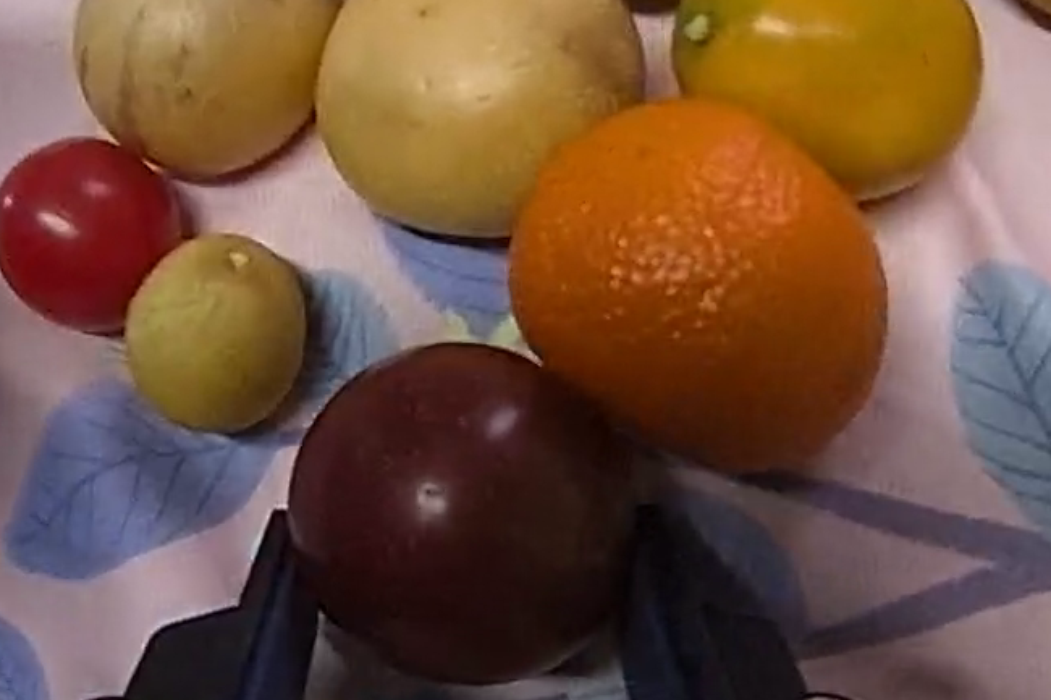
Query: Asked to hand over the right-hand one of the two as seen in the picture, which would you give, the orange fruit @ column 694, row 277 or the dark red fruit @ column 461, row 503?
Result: The orange fruit.
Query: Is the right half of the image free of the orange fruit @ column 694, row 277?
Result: No.
